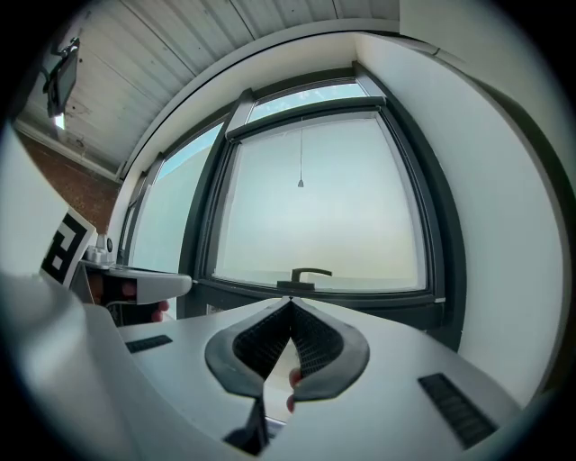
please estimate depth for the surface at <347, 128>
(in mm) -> Its depth is about 524 mm.
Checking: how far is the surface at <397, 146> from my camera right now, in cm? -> About 37.3 cm.
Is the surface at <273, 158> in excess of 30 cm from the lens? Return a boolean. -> true
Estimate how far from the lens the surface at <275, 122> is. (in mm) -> Depth: 563 mm.
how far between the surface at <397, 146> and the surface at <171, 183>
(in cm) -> I'd say 158.3 cm.
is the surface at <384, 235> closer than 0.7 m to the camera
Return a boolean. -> true
